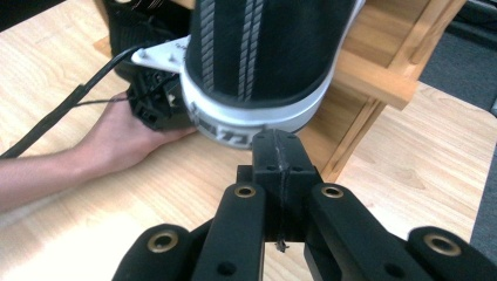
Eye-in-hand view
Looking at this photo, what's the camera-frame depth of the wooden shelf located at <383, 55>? Approx. 7.2 in.
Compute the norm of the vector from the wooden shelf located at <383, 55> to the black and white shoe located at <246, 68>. Approx. 4.5 in.
